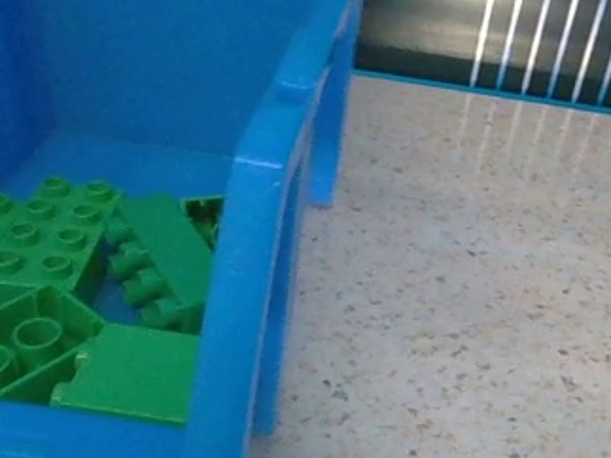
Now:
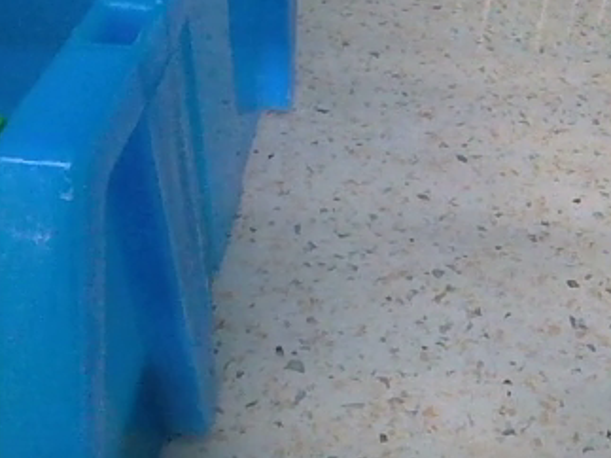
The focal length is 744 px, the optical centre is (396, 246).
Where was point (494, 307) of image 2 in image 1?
[500, 364]
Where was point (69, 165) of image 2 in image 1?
[279, 166]
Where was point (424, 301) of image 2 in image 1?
[443, 356]
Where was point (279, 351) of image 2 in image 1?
[326, 383]
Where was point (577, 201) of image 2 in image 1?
[566, 292]
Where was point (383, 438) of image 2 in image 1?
[412, 452]
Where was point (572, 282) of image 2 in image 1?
[562, 351]
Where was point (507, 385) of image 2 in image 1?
[512, 421]
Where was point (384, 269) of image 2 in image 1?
[410, 330]
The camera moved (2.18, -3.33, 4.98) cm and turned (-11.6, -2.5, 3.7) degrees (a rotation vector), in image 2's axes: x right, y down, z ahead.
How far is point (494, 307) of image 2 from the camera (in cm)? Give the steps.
Match in image 1: (500, 364)
Lens distortion: small
With the camera's turn undone = (500, 364) rotated by (11.6, 2.5, -3.7) degrees = (535, 205)
Disparity in y = 205 − 307 = -102 px
Pixels from centre = 205 − 246 = -41 px
Depth = (focal length × move down − pixels from centre × move ahead) ÷ disparity = (744 × (-3.33) − (-41) × 4.98) ÷ (-102) = (-2477.52 − (-204.18)) ÷ (-102) = -2273.34 ÷ (-102) = 22.3 cm
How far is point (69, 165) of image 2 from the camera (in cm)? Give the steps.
Match in image 1: (279, 166)
Lens distortion: small
With the camera's turn undone = (279, 166) rotated by (11.6, 2.5, -3.7) degrees = (298, 16)
Disparity in x = 298 − 69 = 229 px
Pixels from centre = 298 − 396 = -98 px
Depth = (focal length × move right − pixels from centre × move ahead) ÷ disparity = (744 × 2.18 − (-98) × 4.98) ÷ 229 = (1621.92 − (-488.04)) ÷ 229 = 2109.96 ÷ 229 = 9.2 cm
